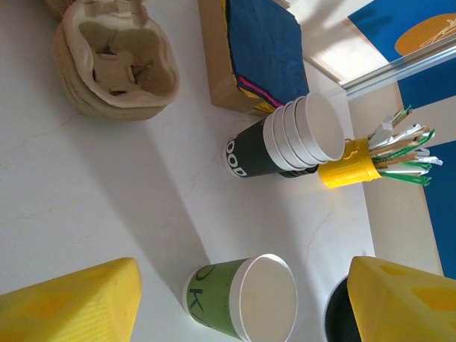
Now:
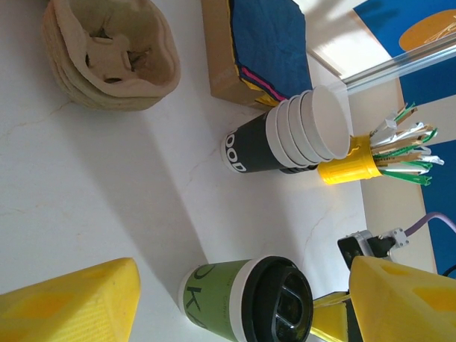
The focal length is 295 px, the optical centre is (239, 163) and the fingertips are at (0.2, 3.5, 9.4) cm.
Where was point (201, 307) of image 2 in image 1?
[204, 307]
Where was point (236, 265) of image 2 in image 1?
[234, 265]
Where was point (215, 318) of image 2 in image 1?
[217, 317]
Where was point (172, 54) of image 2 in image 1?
[172, 67]
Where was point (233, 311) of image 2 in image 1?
[233, 308]
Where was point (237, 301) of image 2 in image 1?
[236, 298]
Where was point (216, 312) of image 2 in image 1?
[218, 311]
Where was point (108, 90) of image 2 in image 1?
[113, 102]
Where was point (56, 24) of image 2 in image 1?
[66, 44]
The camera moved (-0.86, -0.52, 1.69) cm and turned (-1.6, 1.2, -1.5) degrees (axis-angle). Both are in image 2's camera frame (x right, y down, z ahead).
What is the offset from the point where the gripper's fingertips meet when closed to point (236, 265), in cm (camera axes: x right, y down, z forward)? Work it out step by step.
In image 1: (234, 265)
Lens distortion: small, but the parallax is too slight for a reliable depth
Depth by eye: about 28.5 cm
Right of the camera = (x - centre x) * depth / focal length = (236 - 239) * 28.5 / 295 = -0.3 cm
Down from the camera = (y - centre y) * depth / focal length = (265 - 163) * 28.5 / 295 = 9.9 cm
From the fingertips = (right, down, depth) - fingertips = (-0.3, 9.9, 28.5) - (0.2, 3.5, 9.4) = (-0.5, 6.4, 19.1) cm
Between the fingers? no
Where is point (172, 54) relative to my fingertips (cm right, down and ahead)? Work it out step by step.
In image 1: (172, 67)
Lens distortion: small
Without the rotation = (172, 67) rotated by (1.6, -1.2, 1.5) degrees = (167, 55)
Shift in x = 167 - 172 = -5 px, too small to triangulate
Depth by eye: about 28.9 cm
Right of the camera = (x - centre x) * depth / focal length = (172 - 239) * 28.9 / 295 = -6.6 cm
Down from the camera = (y - centre y) * depth / focal length = (54 - 163) * 28.9 / 295 = -10.7 cm
From the fingertips = (right, down, depth) - fingertips = (-6.6, -10.7, 28.9) - (0.2, 3.5, 9.4) = (-6.8, -14.2, 19.5) cm
Between the fingers? no
